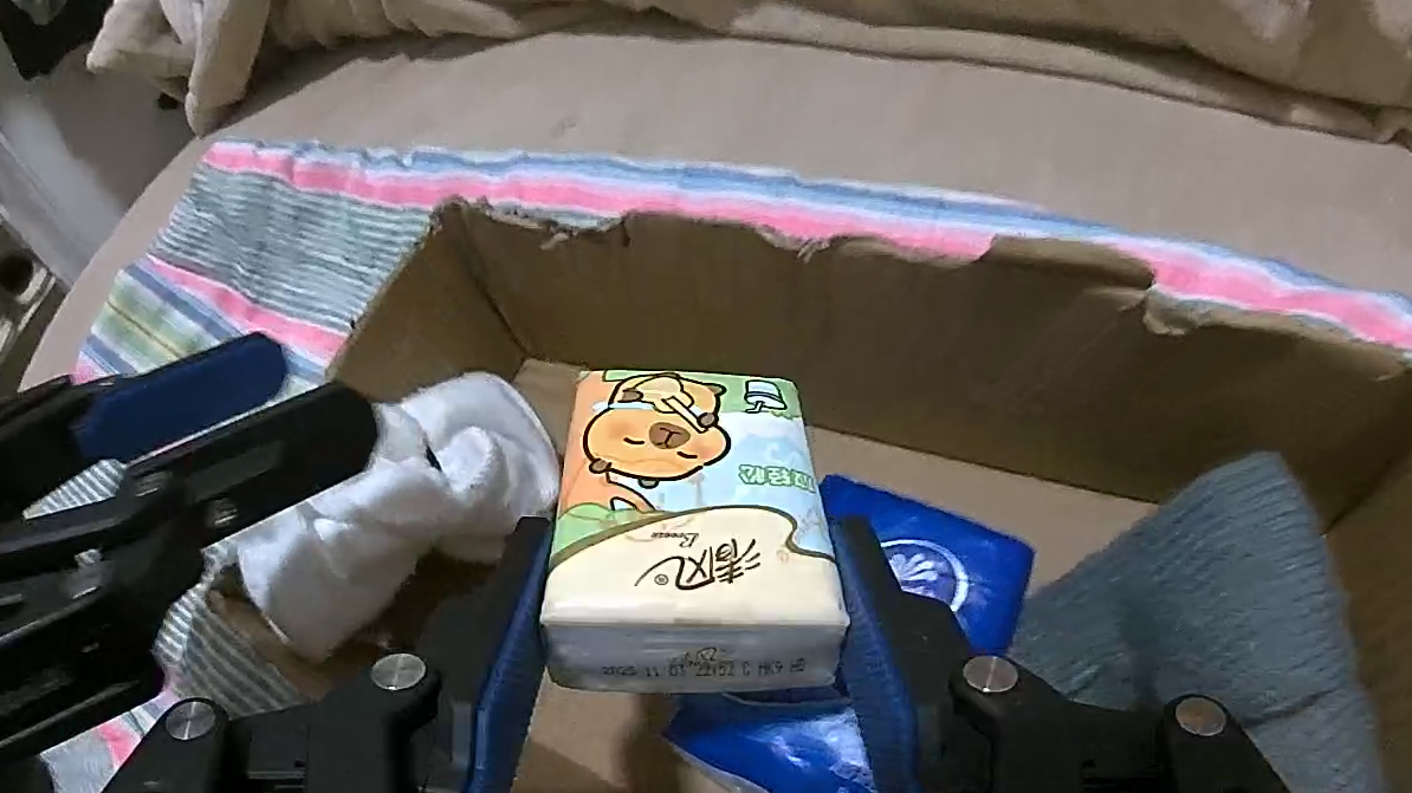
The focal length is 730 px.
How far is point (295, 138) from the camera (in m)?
0.465
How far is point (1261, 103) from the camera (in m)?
0.254
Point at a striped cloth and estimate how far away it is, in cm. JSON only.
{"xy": [278, 239], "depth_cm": 32.6}
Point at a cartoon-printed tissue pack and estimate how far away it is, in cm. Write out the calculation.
Pixel: (692, 553)
Opposite edges: (555, 529), (828, 534)
Apparent span = √((828 - 555)² + (534 - 529)²) = 273 px
Physical span ≈ 4.3 cm
Depth = focal length · physical span / apparent span = 730 · 4.3 / 273 = 11.5 cm
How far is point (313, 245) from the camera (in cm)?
32.8
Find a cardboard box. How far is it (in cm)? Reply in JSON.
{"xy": [1028, 388], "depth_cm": 14.4}
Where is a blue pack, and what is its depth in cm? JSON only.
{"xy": [784, 751], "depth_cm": 12.8}
